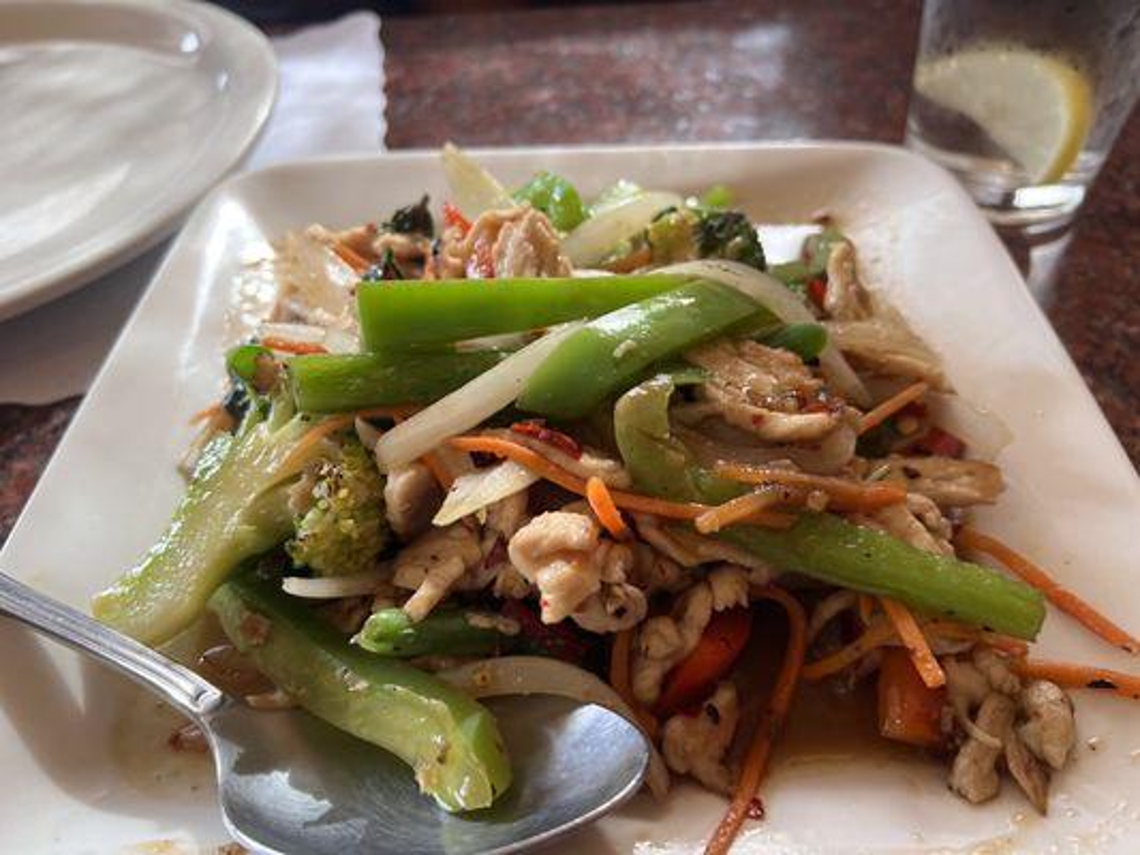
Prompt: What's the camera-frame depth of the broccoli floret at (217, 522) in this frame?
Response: 31.7 cm or so.

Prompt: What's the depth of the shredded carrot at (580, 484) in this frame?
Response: 30.8 cm or so.

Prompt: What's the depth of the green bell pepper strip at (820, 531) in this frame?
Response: 30.5 cm or so.

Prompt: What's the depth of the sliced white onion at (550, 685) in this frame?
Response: 30.1 cm or so.

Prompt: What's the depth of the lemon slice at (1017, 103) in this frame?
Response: 42.8 cm or so.

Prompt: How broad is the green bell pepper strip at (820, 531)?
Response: Around 1.2 cm across.

